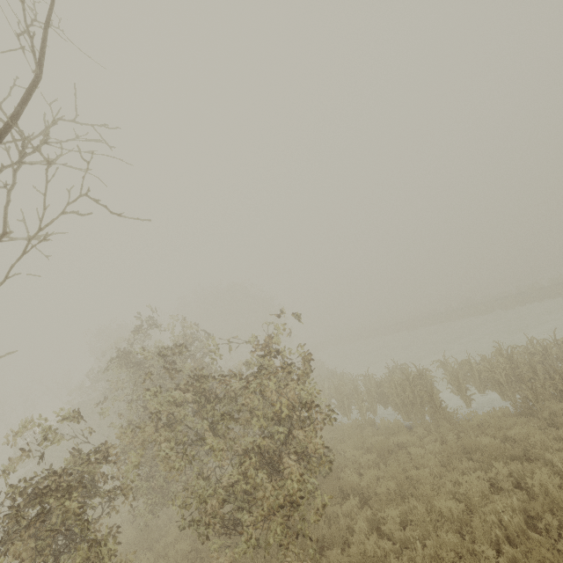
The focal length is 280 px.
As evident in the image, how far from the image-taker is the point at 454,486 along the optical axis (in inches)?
271

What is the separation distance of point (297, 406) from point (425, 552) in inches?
133

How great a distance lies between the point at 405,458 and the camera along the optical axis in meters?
8.23

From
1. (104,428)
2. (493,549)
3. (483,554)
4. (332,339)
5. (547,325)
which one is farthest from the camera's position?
(332,339)

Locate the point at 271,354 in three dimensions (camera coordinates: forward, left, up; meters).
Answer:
(6.33, 0.23, -1.65)

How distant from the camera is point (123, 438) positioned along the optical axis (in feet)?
18.8

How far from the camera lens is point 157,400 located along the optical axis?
5.81 m

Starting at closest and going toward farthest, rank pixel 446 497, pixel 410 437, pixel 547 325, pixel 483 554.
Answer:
pixel 483 554
pixel 446 497
pixel 410 437
pixel 547 325

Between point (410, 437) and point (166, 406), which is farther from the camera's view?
point (410, 437)

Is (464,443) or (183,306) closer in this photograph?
(464,443)

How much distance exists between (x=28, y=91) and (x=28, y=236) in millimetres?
1507

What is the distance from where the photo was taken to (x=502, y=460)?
6.95m

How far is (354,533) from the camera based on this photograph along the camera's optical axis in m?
6.05

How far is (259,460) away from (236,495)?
3.55ft

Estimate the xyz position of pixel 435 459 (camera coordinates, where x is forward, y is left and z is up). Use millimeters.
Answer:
(7750, -4250, -4904)

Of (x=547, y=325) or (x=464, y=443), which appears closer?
(x=464, y=443)

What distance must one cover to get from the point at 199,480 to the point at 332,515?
3632 millimetres

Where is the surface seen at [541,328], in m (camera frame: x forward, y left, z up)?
(20.92, -19.32, -3.50)

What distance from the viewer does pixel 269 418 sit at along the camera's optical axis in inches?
241

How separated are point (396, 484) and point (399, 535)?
1300 mm
